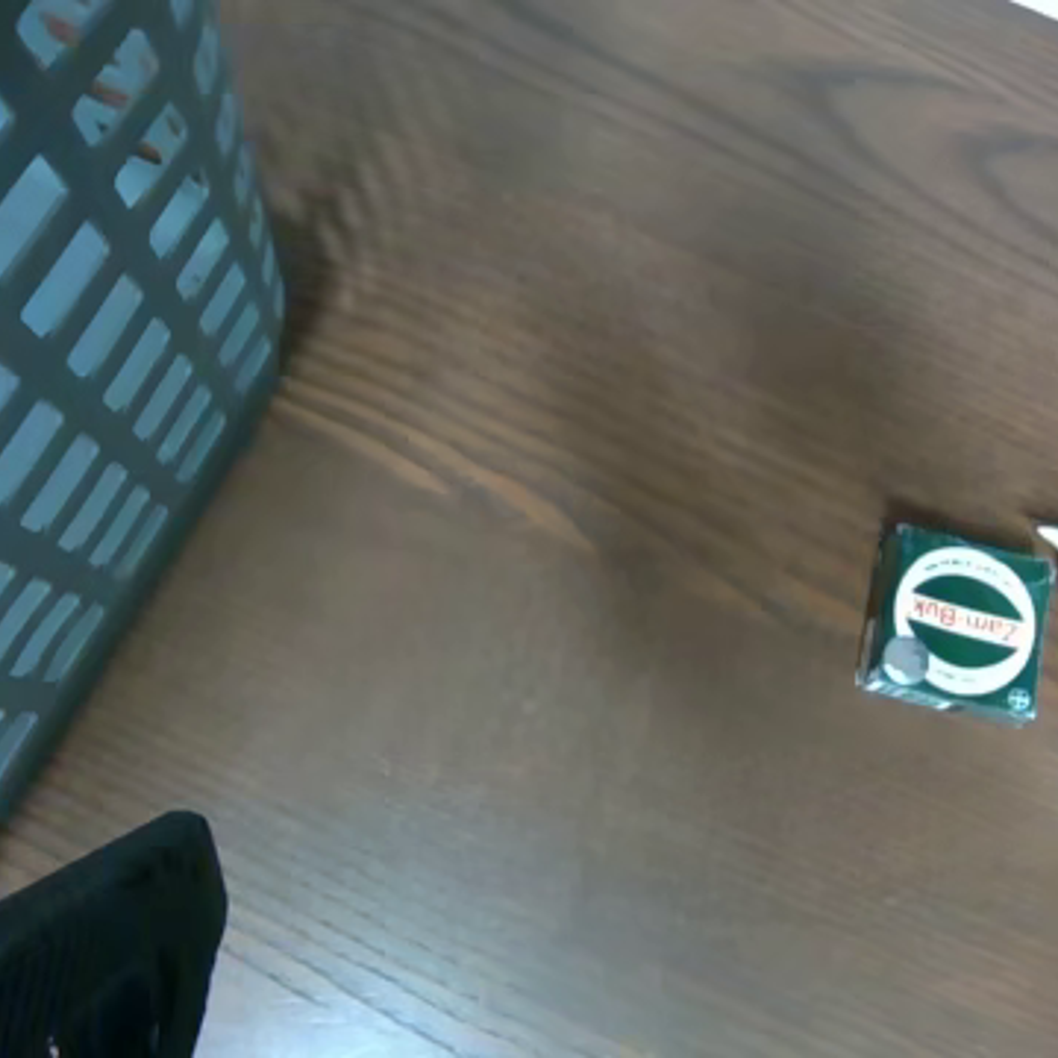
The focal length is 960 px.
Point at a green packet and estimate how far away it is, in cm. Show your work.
Position in the image: (956, 592)
Edge pixels: (870, 607), (1041, 638)
Size in pixels = sqrt((1041 - 870)^2 + (638 - 607)^2) = 174 px
Real size ≈ 6.5 cm
Depth = focal length * real size / size in pixels = 960 * 6.5 / 174 = 35.9 cm
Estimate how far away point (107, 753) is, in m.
0.335
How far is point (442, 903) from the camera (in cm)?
33.4
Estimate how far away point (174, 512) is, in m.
0.323
